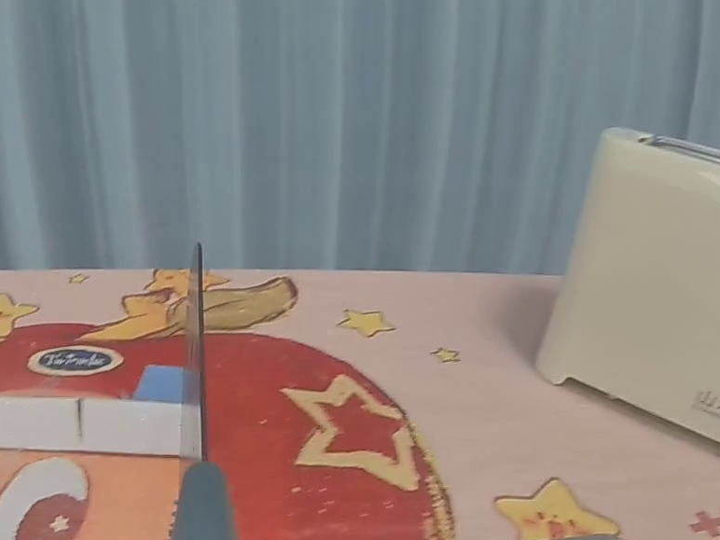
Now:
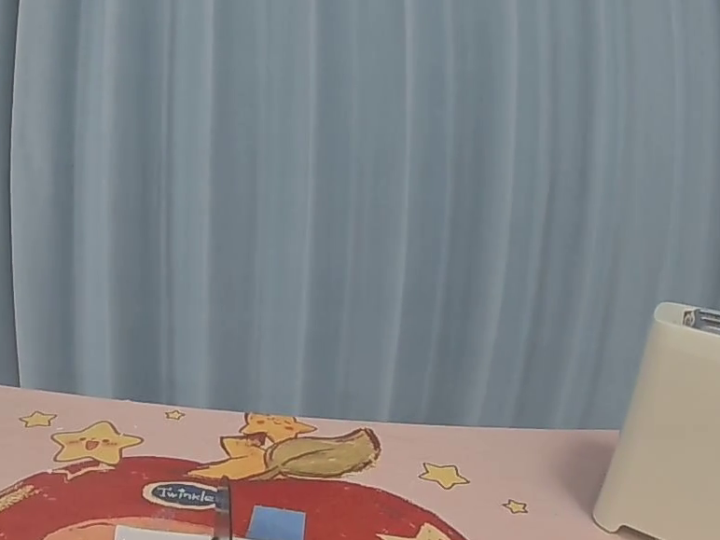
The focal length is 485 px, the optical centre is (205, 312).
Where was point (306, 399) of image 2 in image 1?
[246, 258]
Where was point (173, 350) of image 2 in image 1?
[105, 219]
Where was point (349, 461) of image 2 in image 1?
[260, 311]
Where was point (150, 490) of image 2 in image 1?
[37, 359]
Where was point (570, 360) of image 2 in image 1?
[522, 210]
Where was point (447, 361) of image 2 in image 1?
[392, 212]
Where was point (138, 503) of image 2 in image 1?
[22, 374]
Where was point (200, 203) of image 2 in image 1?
[117, 59]
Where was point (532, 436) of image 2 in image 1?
[469, 280]
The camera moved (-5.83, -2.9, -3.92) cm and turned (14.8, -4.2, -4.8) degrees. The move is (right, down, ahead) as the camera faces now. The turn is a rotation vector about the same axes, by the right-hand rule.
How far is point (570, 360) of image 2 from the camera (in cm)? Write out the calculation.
Same point in image 1: (522, 210)
Lens distortion: too large to triangulate
Depth ≈ 84.7 cm
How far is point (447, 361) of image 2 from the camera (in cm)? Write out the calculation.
Same point in image 1: (392, 212)
Lens distortion: too large to triangulate
Depth ≈ 91.1 cm
